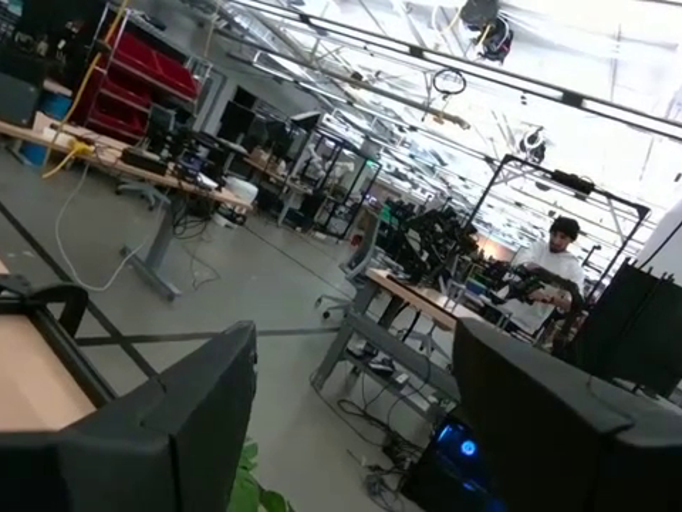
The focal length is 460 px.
Input: Is the distance from the camera to the surface at <240, 70> greater than the distance to the surface at <104, 340>?
A. Yes B. No
Output: A.
Input: So which is further, the surface at <0, 182> or the surface at <39, 140>?
A. the surface at <0, 182> B. the surface at <39, 140>
Output: A.
Input: what is the distance from camera to the surface at <318, 164> minus the distance to the surface at <469, 491>
A. 5.89 m B. 3.36 m
Output: B.
Input: Give an estimate of the distance between the surface at <104, 340> and the surface at <469, 491>.
A. 1.90 m B. 1.05 m
Output: A.
